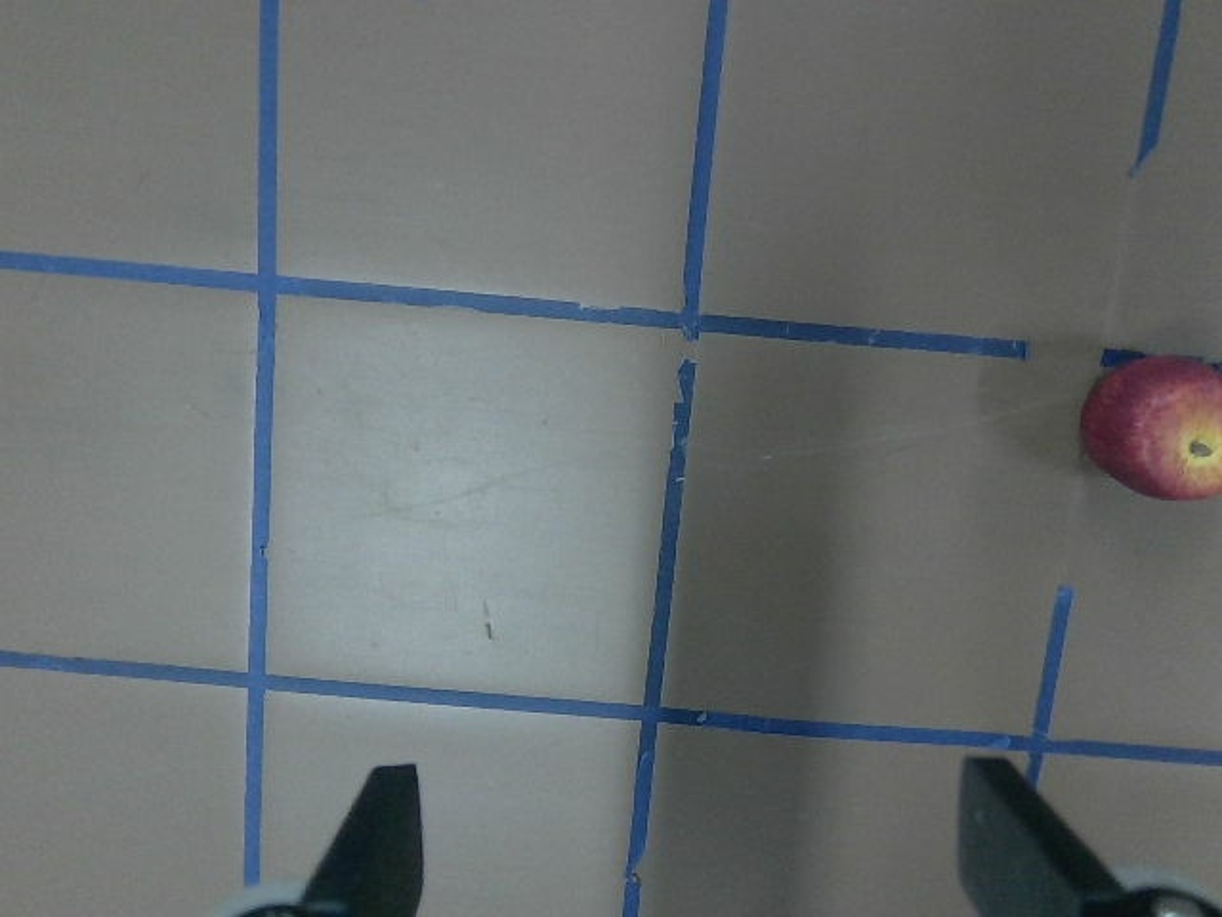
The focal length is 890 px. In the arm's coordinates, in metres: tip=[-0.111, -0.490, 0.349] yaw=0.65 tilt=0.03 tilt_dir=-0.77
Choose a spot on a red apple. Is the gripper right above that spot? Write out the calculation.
Red apple: at (1152, 415)
Where the gripper would land: (639, 473)
Offset right in the picture: about 0.264 m
Offset up in the picture: about 0.033 m
Picture right, in the arm's axes = (cos(yaw), sin(yaw)) = (cos(0.65), sin(0.65)) = (0.796, 0.605)
Picture up, in the arm's axes = (-sin(yaw), cos(yaw)) = (-0.605, 0.796)
Move = offset right * picture right + offset up * picture up = 0.264 * (0.796, 0.605) + 0.033 * (-0.605, 0.796) = (0.190, 0.186) m
Target = tip + move = (-0.111, -0.490) + (0.190, 0.186) = (0.079, -0.304) m
Length of the move = sqrt(0.190^2 + 0.186^2) = 0.266 m
Lined up (within 0.02 m)? 0.266 >= 0.02, so no
